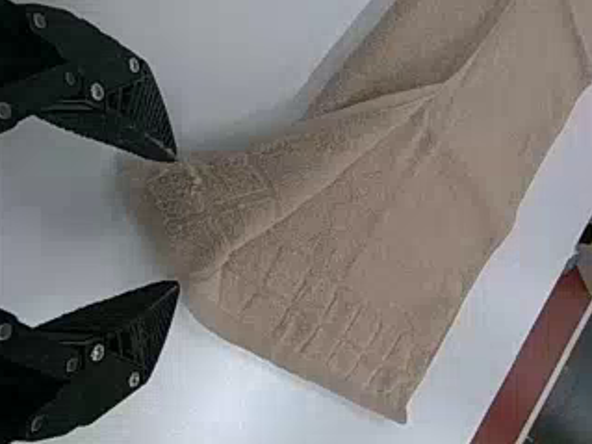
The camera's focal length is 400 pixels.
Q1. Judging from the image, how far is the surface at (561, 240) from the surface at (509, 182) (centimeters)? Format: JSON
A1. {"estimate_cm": 16.6}

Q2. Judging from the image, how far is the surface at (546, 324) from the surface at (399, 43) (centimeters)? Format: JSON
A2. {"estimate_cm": 255.6}

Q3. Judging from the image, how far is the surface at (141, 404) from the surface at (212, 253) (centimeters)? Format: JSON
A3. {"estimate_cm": 10.0}

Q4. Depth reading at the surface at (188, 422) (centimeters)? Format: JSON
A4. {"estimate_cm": 26.0}

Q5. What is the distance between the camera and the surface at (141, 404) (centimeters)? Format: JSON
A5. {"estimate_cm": 24.3}

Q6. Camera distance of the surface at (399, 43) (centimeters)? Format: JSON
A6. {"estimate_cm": 28.4}

